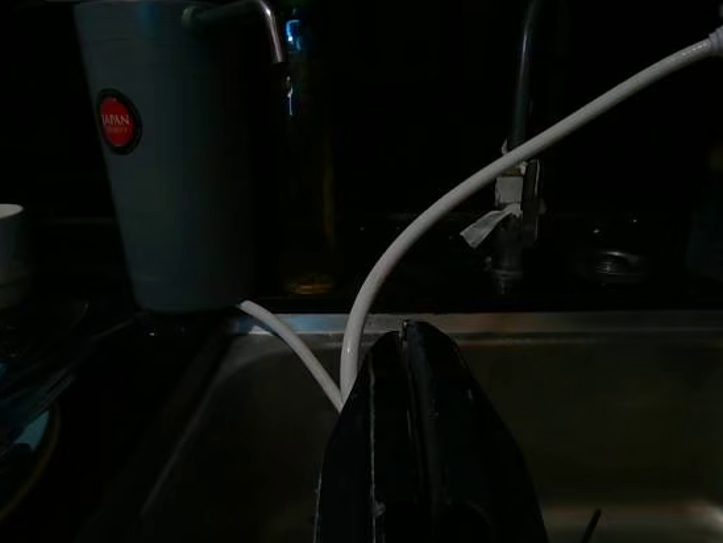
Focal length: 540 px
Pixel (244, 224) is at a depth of 454 millimeters.
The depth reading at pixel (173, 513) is 310 millimeters.
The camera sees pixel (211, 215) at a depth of 428 millimeters.
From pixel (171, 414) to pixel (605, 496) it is 408 millimeters.
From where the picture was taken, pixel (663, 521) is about 491 millimeters away.
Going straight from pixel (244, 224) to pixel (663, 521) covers 470 millimeters.
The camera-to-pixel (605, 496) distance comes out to 504 millimeters.
